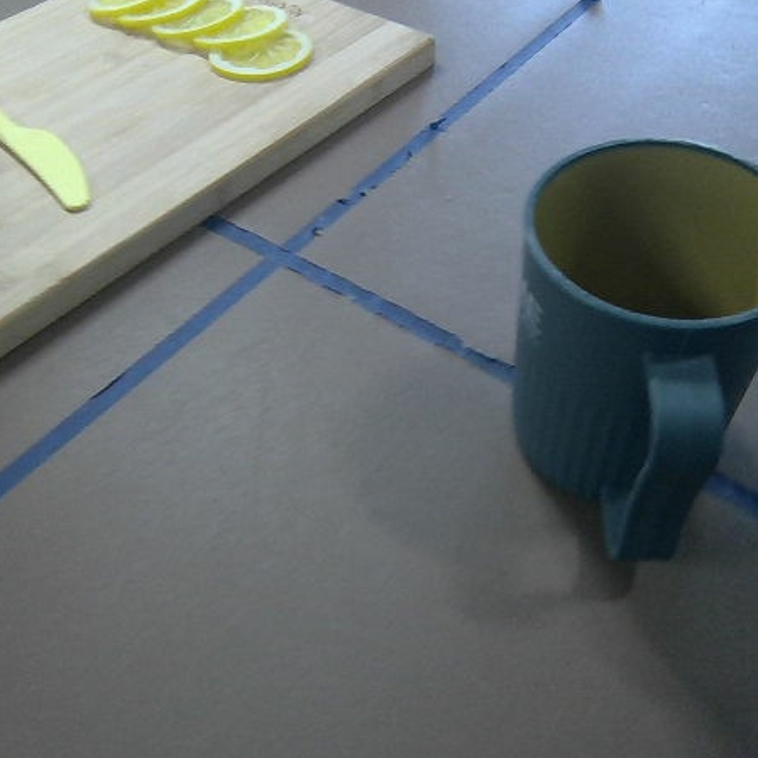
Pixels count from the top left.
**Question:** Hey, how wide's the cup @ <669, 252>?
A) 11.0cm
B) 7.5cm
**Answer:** B

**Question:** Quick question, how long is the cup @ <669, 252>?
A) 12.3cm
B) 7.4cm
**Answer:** A

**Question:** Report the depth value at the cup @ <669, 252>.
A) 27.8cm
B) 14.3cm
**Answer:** A

